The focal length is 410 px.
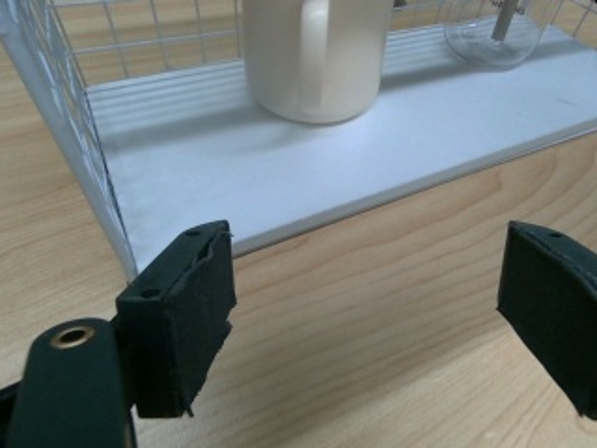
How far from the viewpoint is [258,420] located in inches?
6.05

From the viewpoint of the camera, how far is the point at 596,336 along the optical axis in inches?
2.57

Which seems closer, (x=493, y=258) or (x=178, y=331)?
(x=178, y=331)

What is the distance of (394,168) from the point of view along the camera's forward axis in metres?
0.224

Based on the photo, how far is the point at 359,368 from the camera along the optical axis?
0.167 meters

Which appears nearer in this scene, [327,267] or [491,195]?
[327,267]

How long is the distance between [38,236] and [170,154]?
7.5 cm

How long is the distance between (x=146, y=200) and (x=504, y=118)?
0.740 ft

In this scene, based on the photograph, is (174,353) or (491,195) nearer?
(174,353)

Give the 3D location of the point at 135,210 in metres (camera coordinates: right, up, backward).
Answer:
(-0.078, 0.007, -0.199)

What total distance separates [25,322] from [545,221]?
0.265 metres

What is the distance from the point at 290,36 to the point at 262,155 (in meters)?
0.063

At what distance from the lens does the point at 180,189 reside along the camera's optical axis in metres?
0.208

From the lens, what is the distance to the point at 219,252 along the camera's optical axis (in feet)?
0.301

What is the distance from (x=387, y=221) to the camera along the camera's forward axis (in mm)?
220

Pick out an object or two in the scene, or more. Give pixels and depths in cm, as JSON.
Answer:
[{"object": "upright cream ceramic mug", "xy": [316, 56], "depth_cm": 17.8}]

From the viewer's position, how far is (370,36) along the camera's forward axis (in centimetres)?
21.2

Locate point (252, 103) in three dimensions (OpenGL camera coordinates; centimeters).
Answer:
(-2.8, 7.6, -25.7)
